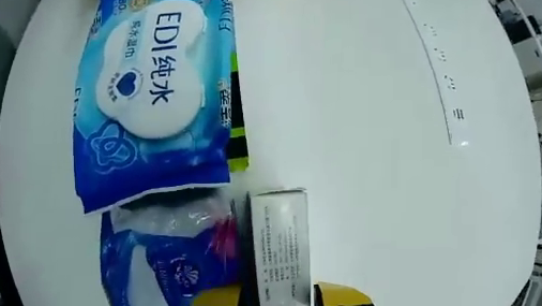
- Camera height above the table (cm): 16
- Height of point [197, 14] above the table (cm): 4
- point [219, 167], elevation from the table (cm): 4
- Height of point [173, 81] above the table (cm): 4
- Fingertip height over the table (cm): 4
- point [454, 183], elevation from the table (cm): 0
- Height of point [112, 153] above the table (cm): 4
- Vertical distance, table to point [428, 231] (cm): 0
